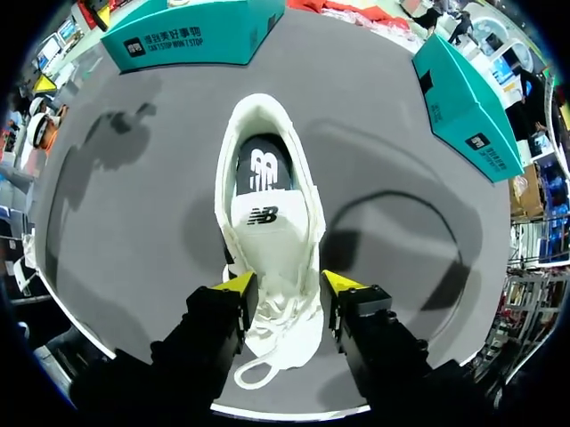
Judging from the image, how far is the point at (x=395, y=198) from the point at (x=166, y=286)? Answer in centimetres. 36.2 centimetres
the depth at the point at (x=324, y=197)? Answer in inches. 9.7 inches
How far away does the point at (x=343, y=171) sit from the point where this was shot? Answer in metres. 0.257 metres
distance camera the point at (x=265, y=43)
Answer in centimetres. 28.6 centimetres
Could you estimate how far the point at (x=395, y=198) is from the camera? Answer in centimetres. 26.2 centimetres
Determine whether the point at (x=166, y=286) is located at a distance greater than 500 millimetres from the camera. no
